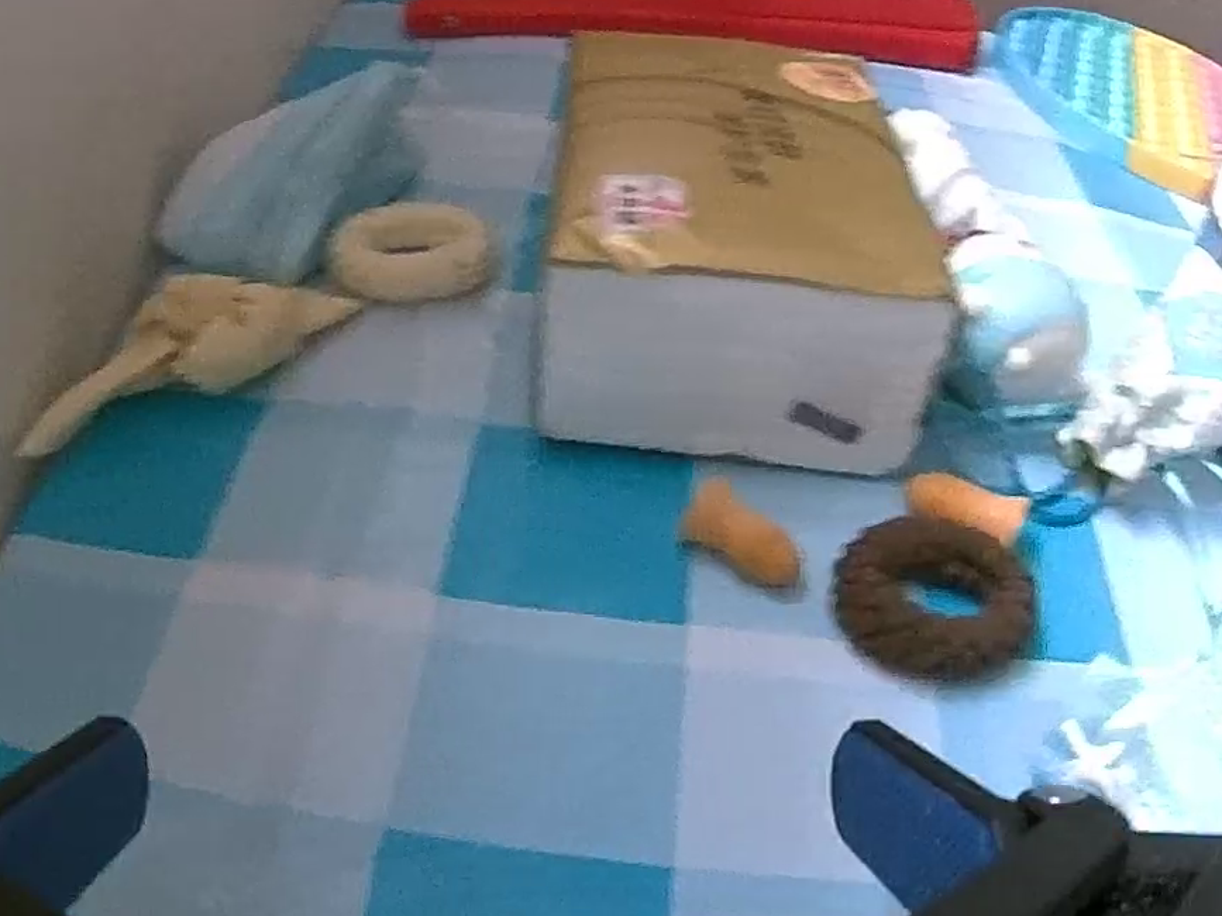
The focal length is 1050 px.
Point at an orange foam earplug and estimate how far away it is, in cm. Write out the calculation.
Location: (718, 522)
Edges: (691, 503), (801, 570)
Span in pixels = √((801 − 691)² + (570 − 503)²) = 129 px
True span ≈ 3.0 cm
Distance from the camera = focal length × true span / span in pixels = 1050 × 3.0 / 129 = 24.4 cm
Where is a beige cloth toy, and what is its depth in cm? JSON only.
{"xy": [209, 331], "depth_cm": 26.3}
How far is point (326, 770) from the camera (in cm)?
20.2
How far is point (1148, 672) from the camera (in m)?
0.218
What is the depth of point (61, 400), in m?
0.255
